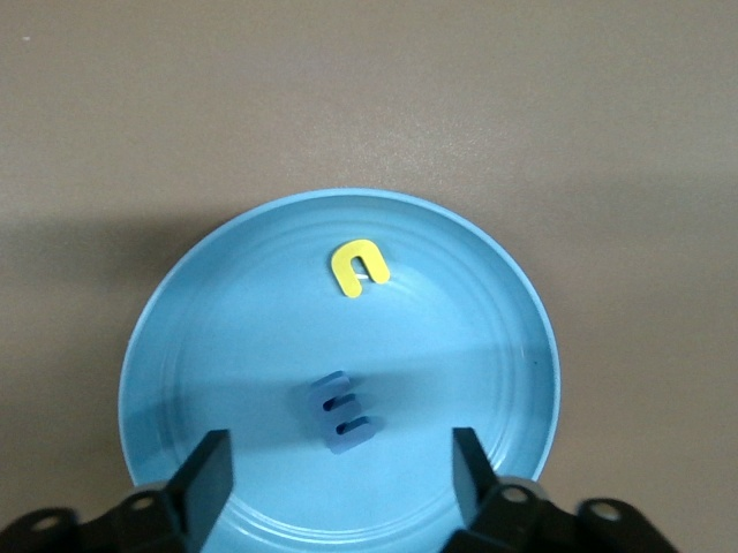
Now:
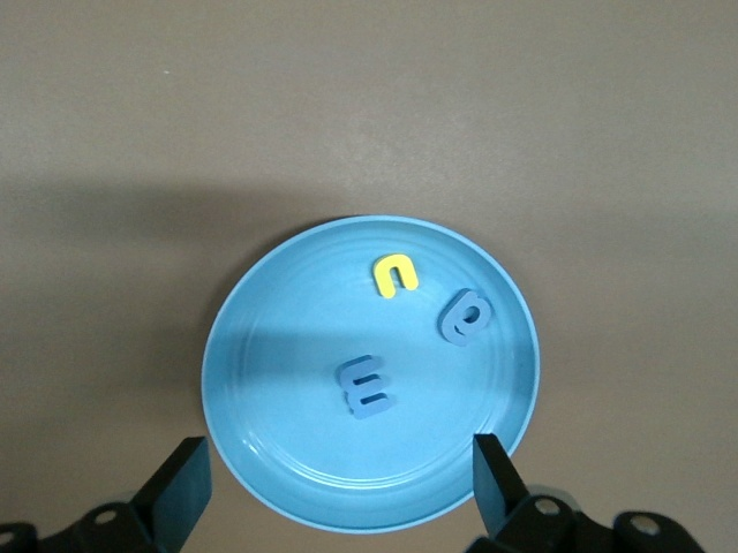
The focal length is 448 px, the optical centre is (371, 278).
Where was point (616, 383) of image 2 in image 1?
[656, 369]
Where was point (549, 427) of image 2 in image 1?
[580, 435]
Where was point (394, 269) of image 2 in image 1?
[357, 259]
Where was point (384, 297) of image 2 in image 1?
[349, 297]
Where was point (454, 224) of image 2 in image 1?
[427, 194]
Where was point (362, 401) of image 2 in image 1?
[339, 430]
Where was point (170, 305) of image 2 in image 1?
[79, 339]
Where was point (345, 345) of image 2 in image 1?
[308, 363]
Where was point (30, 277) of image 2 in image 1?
out of view
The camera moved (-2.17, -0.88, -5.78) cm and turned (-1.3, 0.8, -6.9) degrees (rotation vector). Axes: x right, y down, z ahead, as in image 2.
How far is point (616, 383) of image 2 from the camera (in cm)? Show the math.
Same point in image 1: (656, 369)
Lens distortion: small
Without the rotation = (656, 369) rotated by (1.3, -0.8, 6.9) degrees = (634, 390)
Parallax in x = 634 − 616 = 18 px
Pixels from centre = 634 − 371 = 263 px
Depth = (focal length × move right − pixels from centre × move ahead) / parallax = (448 × (-2.17) − 263 × (-5.78)) / 18 = (-972.16 − (-1520.14)) / 18 = 547.98 / 18 = 30.4 cm
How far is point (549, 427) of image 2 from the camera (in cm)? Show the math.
Same point in image 1: (580, 435)
Lens distortion: small
Without the rotation = (580, 435) rotated by (1.3, -0.8, 6.9) degrees = (551, 446)
Parallax in y = 446 − 427 = 19 px
Pixels from centre = 446 − 278 = 168 px
Depth = (focal length × move down − pixels from centre × move ahead) / parallax = (448 × (-0.88) − 168 × (-5.78)) / 19 = (-394.24 − (-971.04)) / 19 = 576.8 / 19 = 30.4 cm
